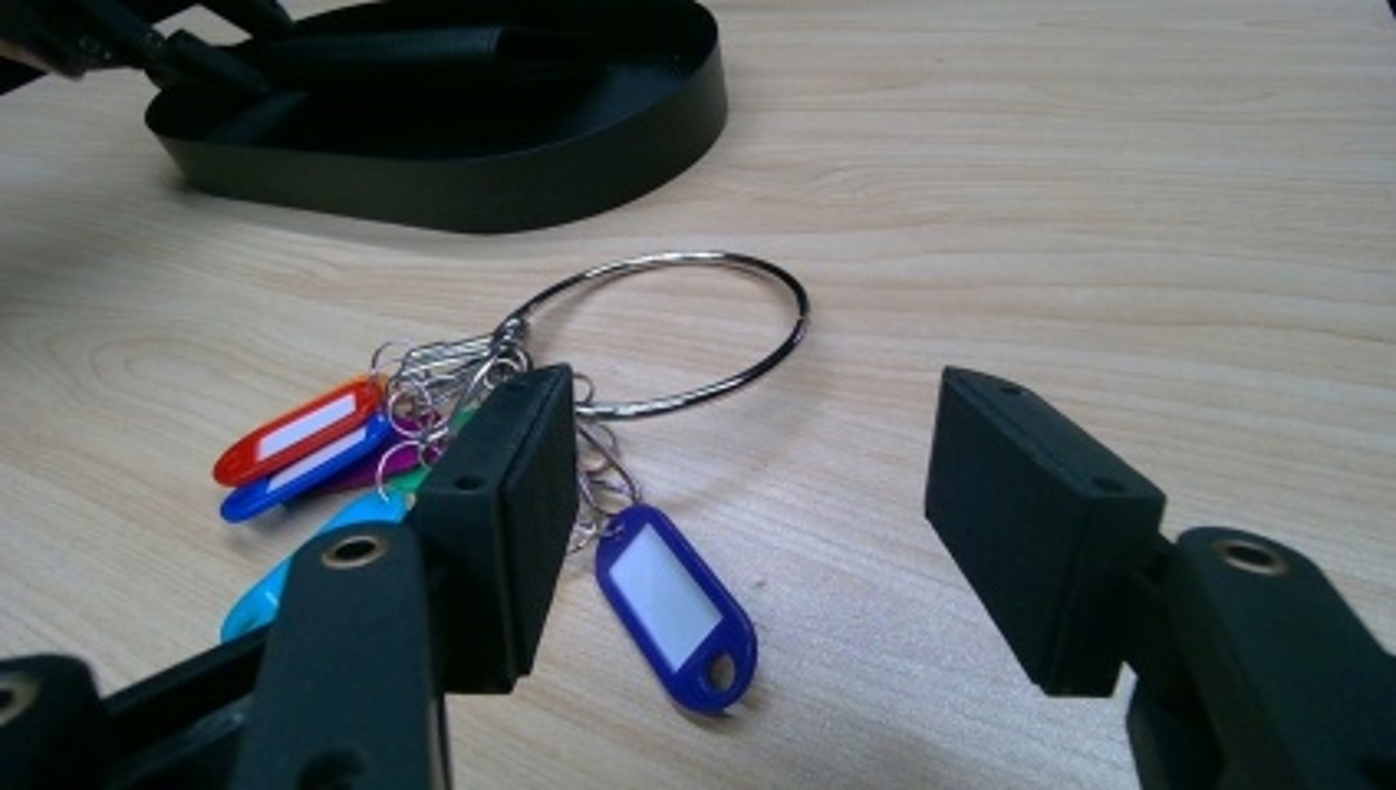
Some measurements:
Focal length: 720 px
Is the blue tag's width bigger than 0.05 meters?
no

